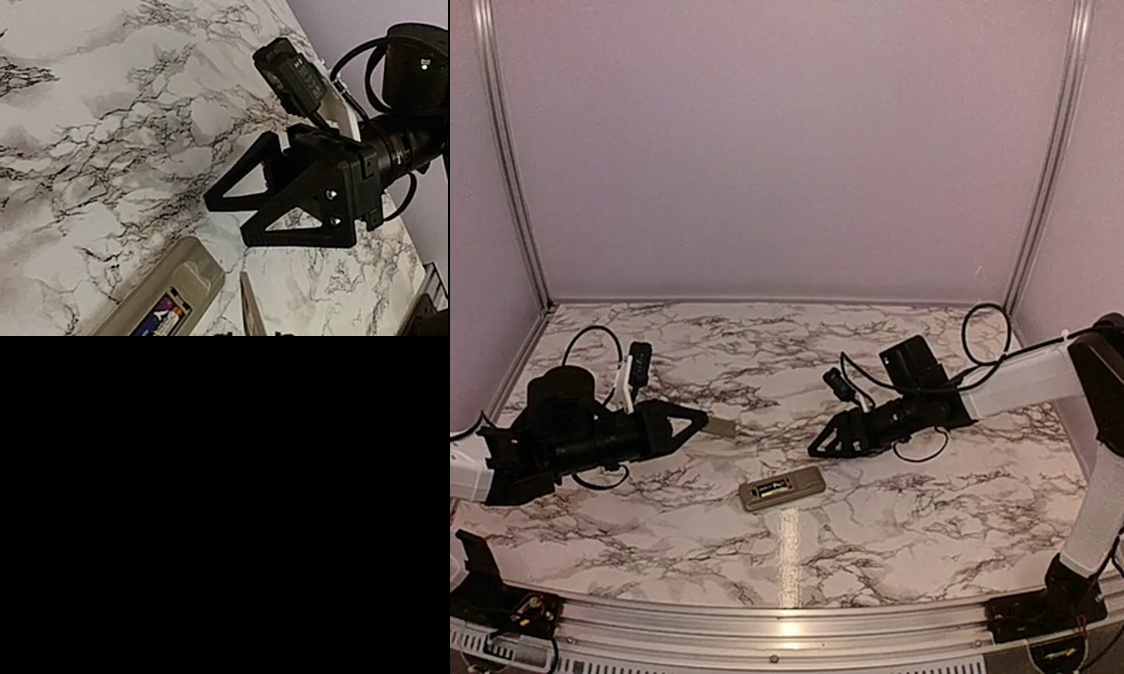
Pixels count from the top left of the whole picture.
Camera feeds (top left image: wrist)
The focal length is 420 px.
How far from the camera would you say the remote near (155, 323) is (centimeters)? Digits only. 25.6
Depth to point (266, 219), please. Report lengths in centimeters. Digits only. 27.3
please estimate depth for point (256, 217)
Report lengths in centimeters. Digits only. 27.4
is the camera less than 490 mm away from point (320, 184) Yes.
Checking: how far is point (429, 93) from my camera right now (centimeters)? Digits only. 29.1
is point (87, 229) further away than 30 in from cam No.
